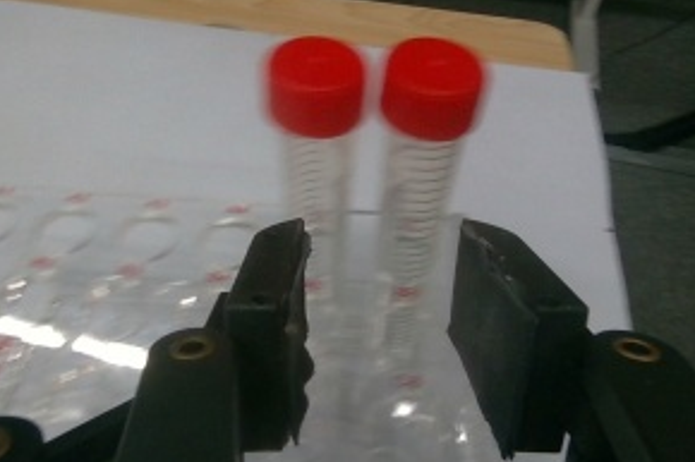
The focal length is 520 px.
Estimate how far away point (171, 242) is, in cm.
14.5
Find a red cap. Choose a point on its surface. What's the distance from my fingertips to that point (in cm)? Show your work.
Where the fingertips would meet: at (371, 266), depth ≈ 11.2 cm
Red cap: at (434, 77), depth ≈ 9.6 cm
Ahead = object depth - fingertip depth = 9.6 - 11.2 = -1.6 cm
Right of the fingertips ≈ 1.1 cm
Down from the fingertips ≈ -3.6 cm
Total distance = √(ahead² + right² + down²) = √((-1.6)² + 1.1² + (-3.6)²) = 4.1 cm
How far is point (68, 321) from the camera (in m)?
0.131
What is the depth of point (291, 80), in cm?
9.6
